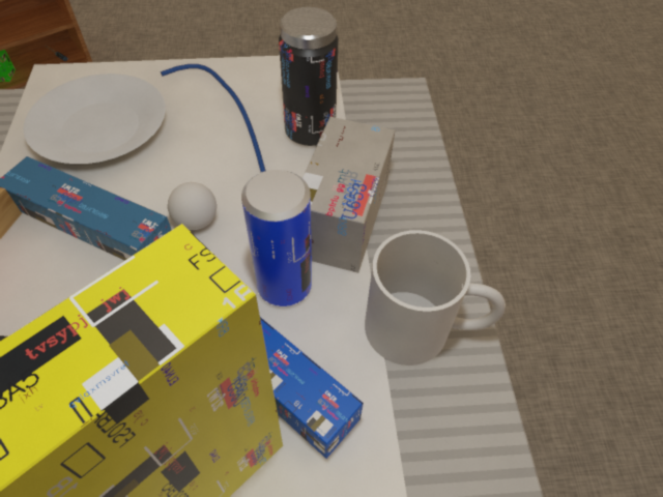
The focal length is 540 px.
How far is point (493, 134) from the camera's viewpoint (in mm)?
1878

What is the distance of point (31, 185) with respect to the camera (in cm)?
54.3

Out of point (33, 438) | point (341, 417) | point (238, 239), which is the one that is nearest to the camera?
point (33, 438)

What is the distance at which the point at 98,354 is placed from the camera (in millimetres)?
225

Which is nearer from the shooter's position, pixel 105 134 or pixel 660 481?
pixel 105 134

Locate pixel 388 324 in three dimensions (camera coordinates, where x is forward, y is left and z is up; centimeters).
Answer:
(43.0, -4.6, -6.1)

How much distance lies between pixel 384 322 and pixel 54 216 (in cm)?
34.4

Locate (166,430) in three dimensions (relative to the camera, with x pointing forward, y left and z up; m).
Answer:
(0.261, 0.080, -0.088)

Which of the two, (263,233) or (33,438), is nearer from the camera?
(33,438)

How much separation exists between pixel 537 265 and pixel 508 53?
1.044 metres

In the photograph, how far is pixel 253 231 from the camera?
421 mm

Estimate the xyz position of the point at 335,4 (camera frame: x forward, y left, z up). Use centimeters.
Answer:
(235.9, -1.6, 106.7)

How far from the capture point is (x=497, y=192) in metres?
1.715

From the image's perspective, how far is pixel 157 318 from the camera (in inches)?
9.28

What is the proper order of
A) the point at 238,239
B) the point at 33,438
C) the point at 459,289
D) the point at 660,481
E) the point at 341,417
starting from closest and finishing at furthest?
the point at 33,438
the point at 341,417
the point at 459,289
the point at 238,239
the point at 660,481

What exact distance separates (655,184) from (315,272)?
1633 millimetres

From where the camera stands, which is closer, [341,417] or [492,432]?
[341,417]

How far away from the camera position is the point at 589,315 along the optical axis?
1.454 metres

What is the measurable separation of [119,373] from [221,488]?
7.76 inches

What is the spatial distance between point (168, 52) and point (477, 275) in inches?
76.82

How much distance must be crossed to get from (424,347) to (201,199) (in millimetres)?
255

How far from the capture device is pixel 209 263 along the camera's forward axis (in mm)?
254

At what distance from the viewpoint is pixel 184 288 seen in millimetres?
245
